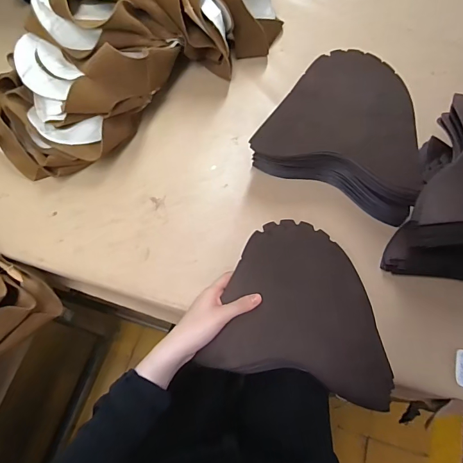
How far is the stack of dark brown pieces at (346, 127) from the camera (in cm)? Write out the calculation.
Endpoints: (257, 130), (417, 197)
Actual size ~ 28.0 cm
Size in the image = sqrt((417 - 257)**2 + (197 - 130)**2) = 173 px
Focal length ~ 370 px
Depth = focal length * actual size / size in the image = 370 * 28.0 / 173 = 59.9 cm
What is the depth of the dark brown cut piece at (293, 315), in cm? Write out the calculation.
Endpoints: (194, 358), (388, 410)
Actual size ~ 27.2 cm
Size in the image = sqrt((388 - 194)**2 + (410 - 358)**2) = 201 px
Depth = focal length * actual size / size in the image = 370 * 27.2 / 201 = 50.1 cm
